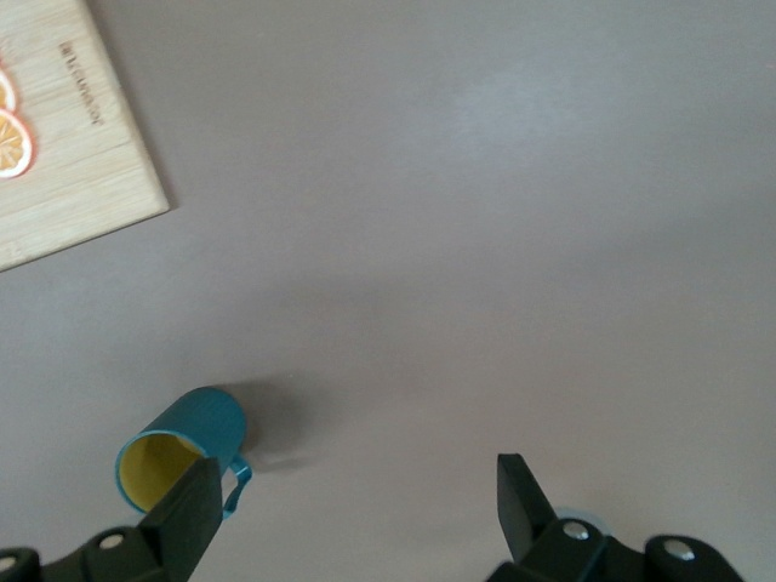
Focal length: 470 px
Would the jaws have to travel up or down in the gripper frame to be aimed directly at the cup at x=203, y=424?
Down.
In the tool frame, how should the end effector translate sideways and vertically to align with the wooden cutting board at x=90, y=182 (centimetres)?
25.2 centimetres to the left / 12.8 centimetres up.
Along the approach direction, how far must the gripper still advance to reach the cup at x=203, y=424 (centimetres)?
Around 22.3 centimetres.
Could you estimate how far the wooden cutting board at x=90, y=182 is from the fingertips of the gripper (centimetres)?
Around 38.8 centimetres.
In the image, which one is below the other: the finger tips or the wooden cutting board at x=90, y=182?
The finger tips.
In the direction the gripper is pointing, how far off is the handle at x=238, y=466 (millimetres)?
Around 276 millimetres.
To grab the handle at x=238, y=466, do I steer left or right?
Left.
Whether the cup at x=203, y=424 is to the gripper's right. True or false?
False.
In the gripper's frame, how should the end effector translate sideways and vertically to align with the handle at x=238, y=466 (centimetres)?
13.5 centimetres to the left / 14.1 centimetres down.
